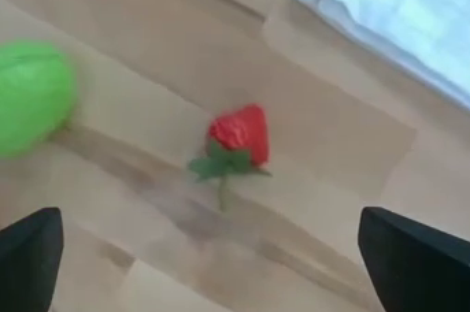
[request] Seen from the camera, does reaching the small strawberry at (236, 149) from its right put the hand between the green fruit at (8, 97) and the small strawberry at (236, 149)?
[reply] no
[request] If a person described the green fruit at (8, 97) as being to the left of the small strawberry at (236, 149) here, did they get it right?
[reply] yes
